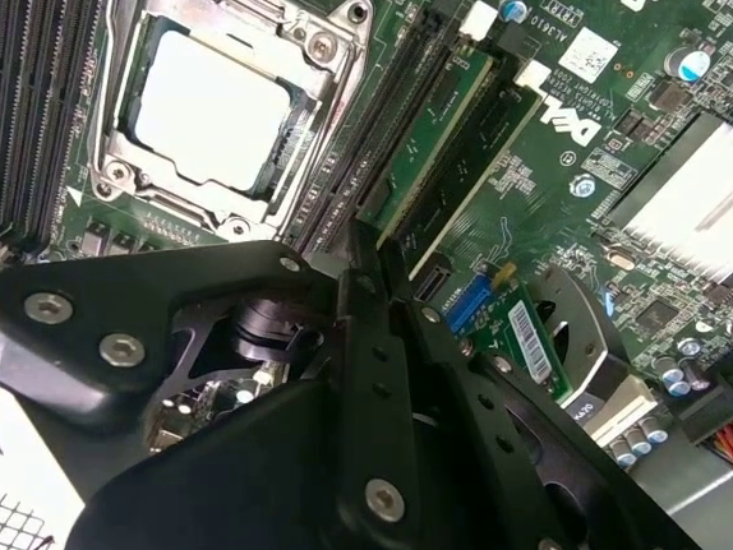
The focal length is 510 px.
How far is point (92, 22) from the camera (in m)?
0.15
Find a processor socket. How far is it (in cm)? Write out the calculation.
Position in the image: (230, 83)
Endpoints: (101, 85), (338, 125)
Apparent size = √((338 − 101)² + (125 − 85)²) = 240 px
Real size ≈ 7.8 cm
Depth = focal length × real size ÷ apparent size = 510 × 7.8 ÷ 240 = 16.6 cm
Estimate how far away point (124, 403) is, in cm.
6.8
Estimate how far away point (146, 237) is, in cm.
19.7
